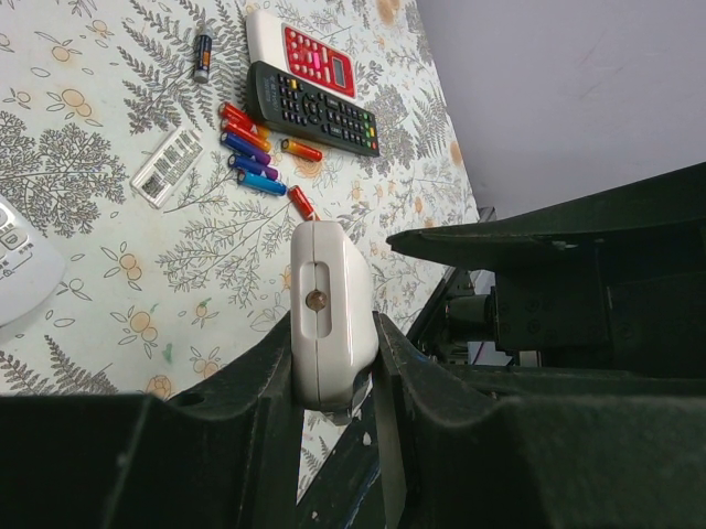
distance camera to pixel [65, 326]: 22.5 cm
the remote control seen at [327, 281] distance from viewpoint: 10.6 cm
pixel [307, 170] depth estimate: 39.2 cm
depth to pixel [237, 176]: 32.7 cm
